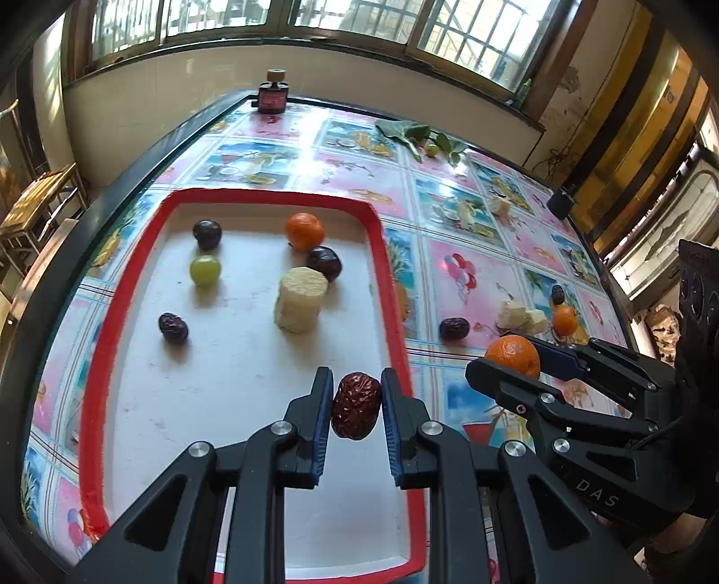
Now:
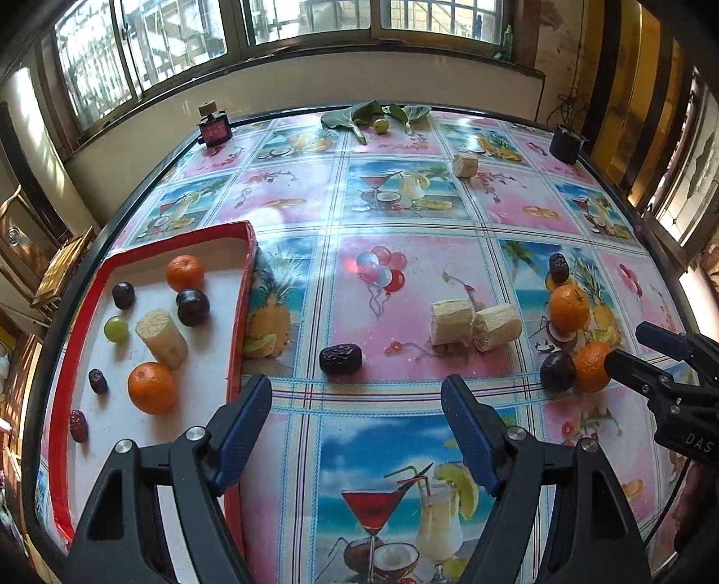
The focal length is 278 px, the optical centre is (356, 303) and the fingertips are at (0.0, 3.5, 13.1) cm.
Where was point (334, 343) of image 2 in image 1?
[447, 316]
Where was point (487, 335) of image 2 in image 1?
[532, 326]
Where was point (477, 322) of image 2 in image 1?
[526, 317]
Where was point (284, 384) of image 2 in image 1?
[413, 344]
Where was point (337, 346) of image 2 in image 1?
[454, 318]
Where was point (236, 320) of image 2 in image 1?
[384, 287]
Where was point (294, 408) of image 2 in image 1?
[424, 362]
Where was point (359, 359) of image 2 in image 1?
[467, 330]
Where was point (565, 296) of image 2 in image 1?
[566, 312]
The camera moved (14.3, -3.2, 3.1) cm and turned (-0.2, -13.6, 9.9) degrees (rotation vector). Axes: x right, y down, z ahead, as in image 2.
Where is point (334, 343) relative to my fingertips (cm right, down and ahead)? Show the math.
Match in image 1: (447, 316)
Lens distortion: small
Corrected for the turn = (447, 316) rotated by (0.2, 13.6, -9.9) degrees = (528, 293)
Parallax in x = 528 - 334 = 194 px
Pixels from centre = 528 - 356 = 172 px
Depth = (focal length × move right - pixels from centre × move ahead) / parallax = (278 × 14.3 - 172 × 3.1) / 194 = (3975.4 - 533.2) / 194 = 3442.2 / 194 = 17.7 cm
Right of the camera = (x - centre x) × depth / focal length = (334 - 356) × 17.7 / 278 = -1.4 cm
Down from the camera = (y - centre y) × depth / focal length = (343 - 303) × 17.7 / 278 = 2.5 cm
From the fingertips = (right, down, depth) - fingertips = (-1.4, 2.5, 17.7) - (0.0, 3.5, 13.1) = (-1.4, -1.0, 4.6) cm
Is that point where the fingertips would close? no
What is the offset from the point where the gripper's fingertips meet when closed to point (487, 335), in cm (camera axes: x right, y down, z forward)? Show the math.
Match in image 1: (532, 326)
Lens distortion: too large to triangulate
Depth by eye ≈ 15.3 cm
Right of the camera ≈ 7.9 cm
Down from the camera ≈ 1.9 cm
From the fingertips = (right, down, depth) - fingertips = (7.9, 1.9, 15.3) - (0.0, 3.5, 13.1) = (7.9, -1.6, 2.2) cm
Is that point where the fingertips would close? no
